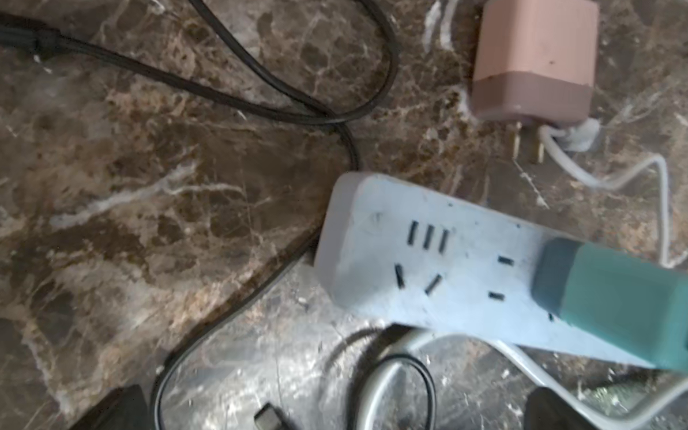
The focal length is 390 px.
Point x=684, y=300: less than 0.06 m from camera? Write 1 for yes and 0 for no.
0

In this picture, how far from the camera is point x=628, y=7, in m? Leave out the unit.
0.189

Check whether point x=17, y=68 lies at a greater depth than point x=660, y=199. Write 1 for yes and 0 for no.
0

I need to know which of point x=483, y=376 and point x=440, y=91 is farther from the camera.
point x=483, y=376

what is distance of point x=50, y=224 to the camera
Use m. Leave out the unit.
0.121

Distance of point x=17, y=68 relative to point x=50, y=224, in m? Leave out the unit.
0.046

